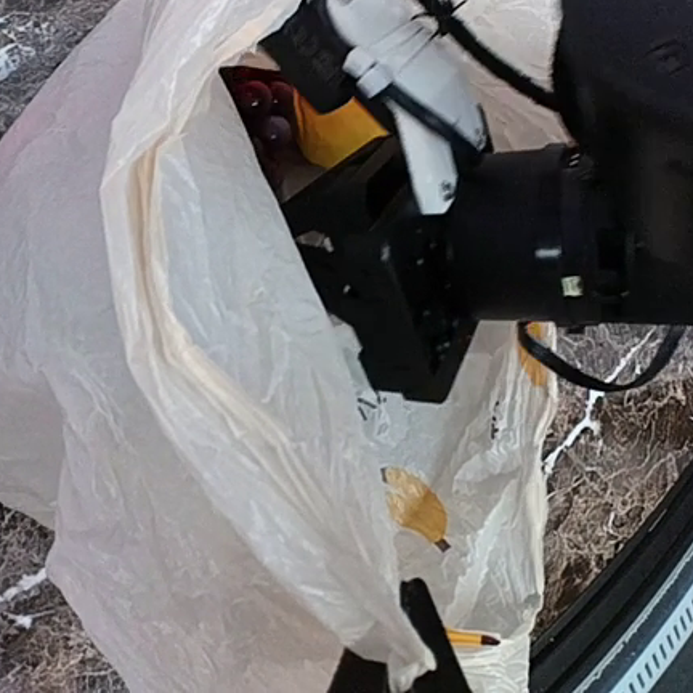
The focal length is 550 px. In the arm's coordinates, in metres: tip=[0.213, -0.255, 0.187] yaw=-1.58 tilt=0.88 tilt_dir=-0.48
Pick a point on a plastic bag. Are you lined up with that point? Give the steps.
Plastic bag: pixel (191, 403)
Where the gripper would land if lowered straight down: (220, 535)
Gap right in the picture: about -0.039 m
Gap up in the picture: about 0.034 m
Picture right, in the arm's axes = (cos(yaw), sin(yaw)) = (cos(-1.58), sin(-1.58)) = (-0.009, -1.000)
Picture up, in the arm's axes = (-sin(yaw), cos(yaw)) = (1.000, -0.009)
Move = gap right * picture right + gap up * picture up = -0.039 * (-0.009, -1.000) + 0.034 * (1.000, -0.009) = (0.034, 0.039) m
New position = tip + move = (0.213, -0.255) + (0.034, 0.039) = (0.247, -0.216) m
Length of the move = sqrt(0.034^2 + 0.039^2) = 0.052 m
Lined up (within 0.02 m)? 0.052 >= 0.02, so no
